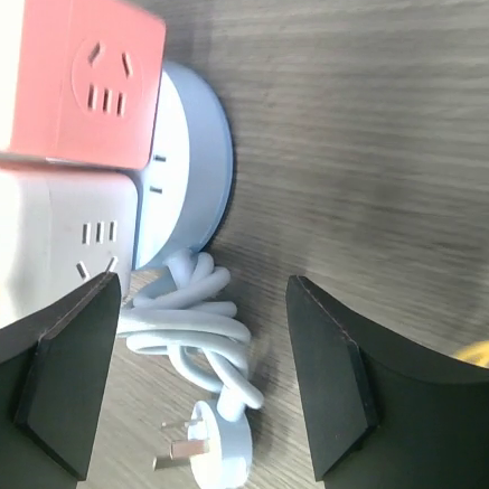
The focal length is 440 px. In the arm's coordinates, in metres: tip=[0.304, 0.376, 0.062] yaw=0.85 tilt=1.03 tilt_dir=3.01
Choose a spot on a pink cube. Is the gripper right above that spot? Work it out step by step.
Pink cube: at (52, 66)
Spot straight below the gripper: (273, 270)
Error right in the image ≈ -0.030 m
Error up in the image ≈ 0.071 m
Image right, in the arm's axes = (cos(yaw), sin(yaw)) = (cos(0.85), sin(0.85)) = (0.660, 0.751)
Image up, in the arm's axes = (-sin(yaw), cos(yaw)) = (-0.751, 0.660)
Move = error right * image right + error up * image up = -0.030 * (0.660, 0.751) + 0.071 * (-0.751, 0.660) = (-0.073, 0.024) m
Goal = tip + move = (0.304, 0.376) + (-0.073, 0.024) = (0.231, 0.400) m
Distance to move = sqrt((-0.073)^2 + 0.024^2) = 0.077 m
Lined up (within 0.02 m)? 0.077 >= 0.02, so no
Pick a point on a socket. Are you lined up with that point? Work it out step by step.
Socket: at (197, 156)
Spot straight below the gripper: (273, 270)
Error right in the image ≈ -0.017 m
Error up in the image ≈ 0.046 m
Image right, in the arm's axes = (cos(yaw), sin(yaw)) = (cos(0.85), sin(0.85)) = (0.660, 0.751)
Image up, in the arm's axes = (-sin(yaw), cos(yaw)) = (-0.751, 0.660)
Move = error right * image right + error up * image up = -0.017 * (0.660, 0.751) + 0.046 * (-0.751, 0.660) = (-0.046, 0.018) m
Goal = tip + move = (0.304, 0.376) + (-0.046, 0.018) = (0.258, 0.394) m
Distance to move = sqrt((-0.046)^2 + 0.018^2) = 0.049 m
Lined up (within 0.02 m)? 0.049 >= 0.02, so no
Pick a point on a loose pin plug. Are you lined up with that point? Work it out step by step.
Loose pin plug: at (213, 452)
Spot straight below the gripper: (273, 270)
Error right in the image ≈ -0.013 m
Error up in the image ≈ -0.074 m
Image right, in the arm's axes = (cos(yaw), sin(yaw)) = (cos(0.85), sin(0.85)) = (0.660, 0.751)
Image up, in the arm's axes = (-sin(yaw), cos(yaw)) = (-0.751, 0.660)
Move = error right * image right + error up * image up = -0.013 * (0.660, 0.751) + (-0.074) * (-0.751, 0.660) = (0.047, -0.059) m
Goal = tip + move = (0.304, 0.376) + (0.047, -0.059) = (0.351, 0.317) m
Distance to move = sqrt(0.047^2 + (-0.059)^2) = 0.075 m
Lined up (within 0.02 m)? 0.075 >= 0.02, so no
